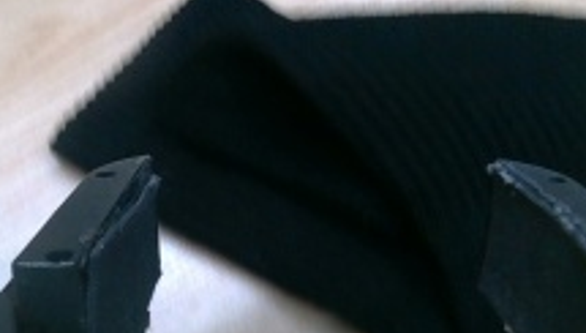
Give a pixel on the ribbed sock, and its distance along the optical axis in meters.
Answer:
[393, 113], 0.133 meters

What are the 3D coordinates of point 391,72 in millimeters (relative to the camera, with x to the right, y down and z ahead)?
(22, -21, 135)

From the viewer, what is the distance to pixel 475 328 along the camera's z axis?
13.2cm

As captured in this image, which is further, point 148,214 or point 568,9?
point 568,9

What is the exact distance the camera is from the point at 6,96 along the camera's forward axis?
156 mm

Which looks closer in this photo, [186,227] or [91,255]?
[91,255]

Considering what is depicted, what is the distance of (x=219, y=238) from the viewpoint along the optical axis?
0.468ft

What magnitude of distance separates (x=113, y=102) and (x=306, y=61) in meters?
0.055

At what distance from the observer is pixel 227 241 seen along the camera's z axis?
0.468 ft

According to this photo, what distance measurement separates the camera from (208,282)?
0.456ft

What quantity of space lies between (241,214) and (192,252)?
0.049ft

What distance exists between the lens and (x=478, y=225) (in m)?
0.125

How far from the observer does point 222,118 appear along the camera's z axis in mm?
151

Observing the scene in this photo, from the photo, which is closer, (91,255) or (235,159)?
(91,255)

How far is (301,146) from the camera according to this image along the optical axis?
14.7cm

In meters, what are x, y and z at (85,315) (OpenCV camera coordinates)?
(-0.024, 0.017, 0.066)

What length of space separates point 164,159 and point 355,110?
0.161 ft
